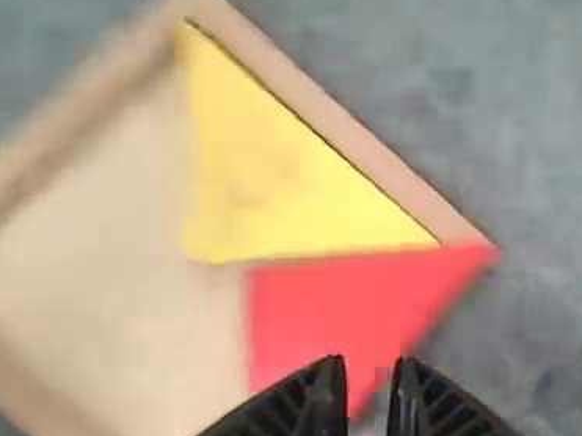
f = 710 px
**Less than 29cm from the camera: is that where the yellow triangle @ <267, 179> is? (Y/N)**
Y

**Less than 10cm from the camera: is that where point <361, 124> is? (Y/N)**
N

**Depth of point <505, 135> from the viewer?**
~20.8cm

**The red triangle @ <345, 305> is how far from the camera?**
~20.0cm

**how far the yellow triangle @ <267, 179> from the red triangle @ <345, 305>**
~4.3cm

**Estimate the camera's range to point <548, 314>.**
~20.0cm

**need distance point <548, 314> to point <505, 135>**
~5.5cm

